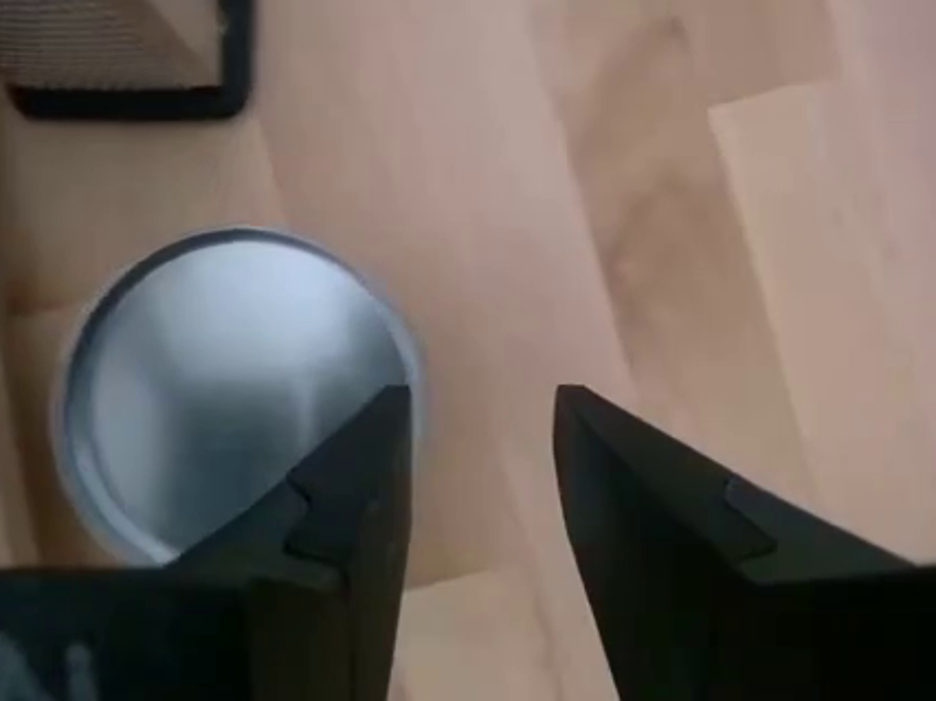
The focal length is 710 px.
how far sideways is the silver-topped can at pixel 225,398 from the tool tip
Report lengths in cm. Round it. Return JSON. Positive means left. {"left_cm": 5}
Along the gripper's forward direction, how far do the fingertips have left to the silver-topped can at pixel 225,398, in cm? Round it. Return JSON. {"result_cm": 2}
